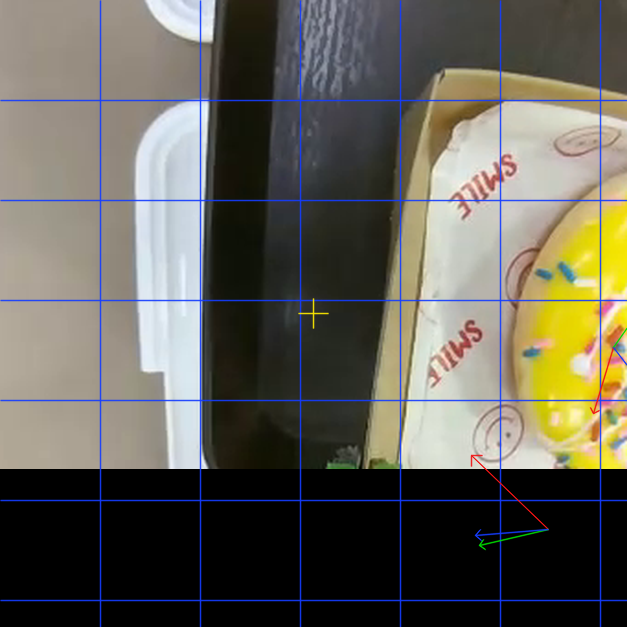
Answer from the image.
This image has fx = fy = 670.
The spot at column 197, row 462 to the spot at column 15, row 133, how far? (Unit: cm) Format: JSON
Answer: {"result_cm": 27}
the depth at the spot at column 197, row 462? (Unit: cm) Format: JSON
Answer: {"result_cm": 47}
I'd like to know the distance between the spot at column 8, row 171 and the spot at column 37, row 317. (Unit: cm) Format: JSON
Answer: {"result_cm": 11}
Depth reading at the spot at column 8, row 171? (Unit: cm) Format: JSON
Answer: {"result_cm": 44}
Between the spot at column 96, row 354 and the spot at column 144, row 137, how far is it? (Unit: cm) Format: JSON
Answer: {"result_cm": 16}
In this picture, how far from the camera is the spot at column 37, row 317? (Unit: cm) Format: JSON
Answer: {"result_cm": 45}
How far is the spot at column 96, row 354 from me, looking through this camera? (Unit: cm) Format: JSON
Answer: {"result_cm": 46}
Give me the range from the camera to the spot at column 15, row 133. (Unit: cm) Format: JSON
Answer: {"result_cm": 43}
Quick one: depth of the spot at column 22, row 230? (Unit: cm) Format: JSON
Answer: {"result_cm": 44}
